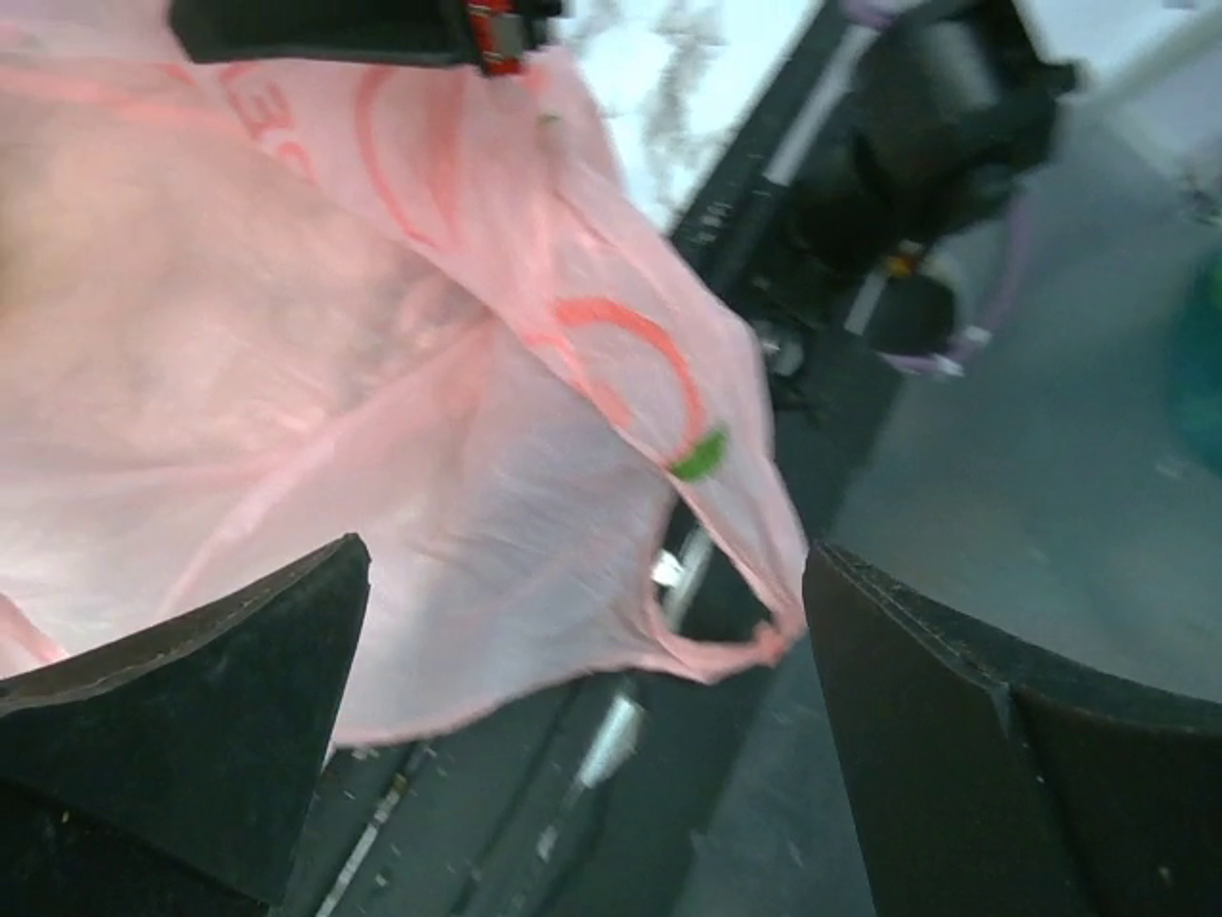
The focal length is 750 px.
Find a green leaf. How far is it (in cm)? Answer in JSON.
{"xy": [707, 457], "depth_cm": 25.6}
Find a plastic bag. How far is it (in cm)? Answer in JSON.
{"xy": [319, 300], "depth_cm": 31.6}
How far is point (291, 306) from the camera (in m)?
0.311
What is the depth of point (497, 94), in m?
0.224
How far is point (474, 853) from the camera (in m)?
0.288
